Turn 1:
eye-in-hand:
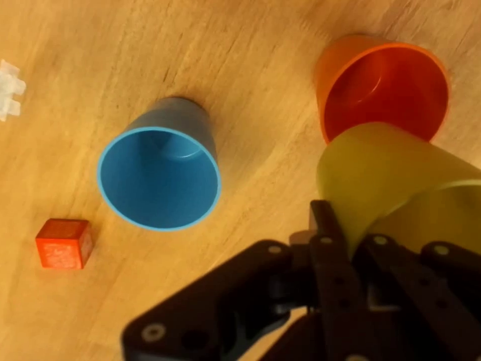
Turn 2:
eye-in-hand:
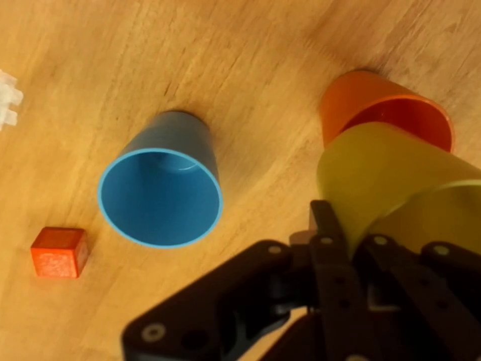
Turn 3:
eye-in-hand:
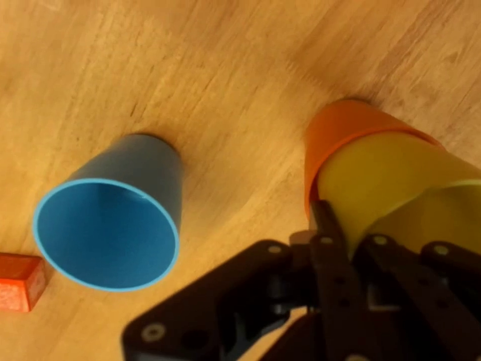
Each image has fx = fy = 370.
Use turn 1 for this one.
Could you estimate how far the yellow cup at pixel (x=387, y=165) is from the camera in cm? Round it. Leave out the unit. 15
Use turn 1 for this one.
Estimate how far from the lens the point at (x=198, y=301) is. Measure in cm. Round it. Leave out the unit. 10
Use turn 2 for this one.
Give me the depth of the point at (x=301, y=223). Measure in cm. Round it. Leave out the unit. 35
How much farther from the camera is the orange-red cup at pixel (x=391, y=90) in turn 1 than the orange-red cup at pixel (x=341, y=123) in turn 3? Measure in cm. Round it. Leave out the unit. 6
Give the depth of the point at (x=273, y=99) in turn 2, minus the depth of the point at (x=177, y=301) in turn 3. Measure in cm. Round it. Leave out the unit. 19
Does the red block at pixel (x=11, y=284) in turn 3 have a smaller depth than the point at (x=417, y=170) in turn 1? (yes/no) no
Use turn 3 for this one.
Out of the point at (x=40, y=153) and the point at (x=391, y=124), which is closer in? point at (x=391, y=124)
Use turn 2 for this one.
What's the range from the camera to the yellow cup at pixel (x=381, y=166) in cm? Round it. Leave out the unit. 15
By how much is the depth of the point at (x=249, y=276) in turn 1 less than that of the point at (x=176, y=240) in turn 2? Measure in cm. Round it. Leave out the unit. 15
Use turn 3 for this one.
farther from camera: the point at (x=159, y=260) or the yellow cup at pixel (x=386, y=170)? point at (x=159, y=260)
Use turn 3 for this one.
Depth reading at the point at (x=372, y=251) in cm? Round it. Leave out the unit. 12
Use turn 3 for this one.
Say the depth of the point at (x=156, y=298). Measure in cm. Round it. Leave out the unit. 35
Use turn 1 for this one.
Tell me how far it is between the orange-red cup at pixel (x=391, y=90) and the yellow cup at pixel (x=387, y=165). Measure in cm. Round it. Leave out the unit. 14
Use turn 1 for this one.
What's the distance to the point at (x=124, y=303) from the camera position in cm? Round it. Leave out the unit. 42
